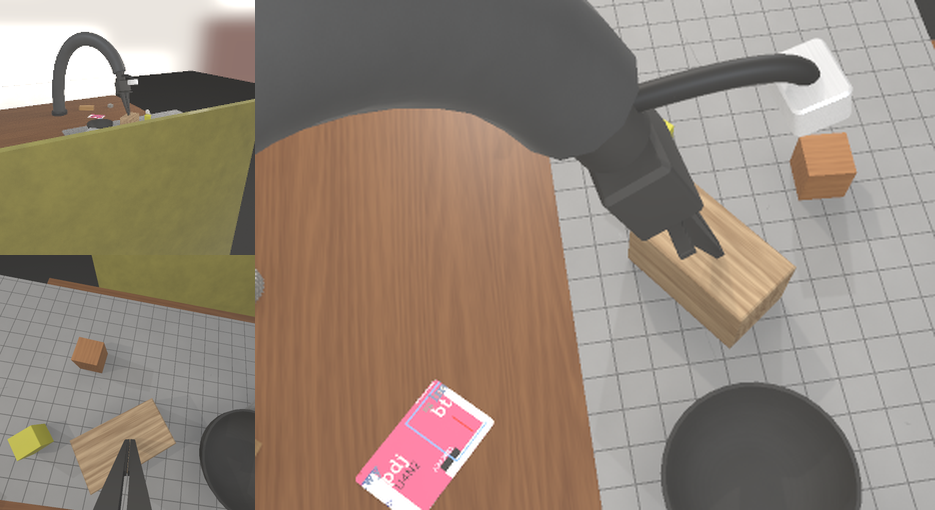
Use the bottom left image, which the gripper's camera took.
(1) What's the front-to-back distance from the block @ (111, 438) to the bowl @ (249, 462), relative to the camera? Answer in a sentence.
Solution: Subtracting the depth of the block @ (111, 438) from that of the bowl @ (249, 462) gives 34 mm.
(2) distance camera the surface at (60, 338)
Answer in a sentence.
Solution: From the look of it, the surface at (60, 338) is 237 mm from the camera.
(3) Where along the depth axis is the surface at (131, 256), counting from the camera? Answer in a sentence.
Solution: The surface at (131, 256) lies at roughly 419 mm from the camera.
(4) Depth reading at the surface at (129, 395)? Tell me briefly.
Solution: The scene depth at the surface at (129, 395) is 212 mm.
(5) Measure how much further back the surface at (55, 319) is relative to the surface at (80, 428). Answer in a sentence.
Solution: Along the optical axis, the surface at (55, 319) is offset behind the surface at (80, 428) by 43 mm.
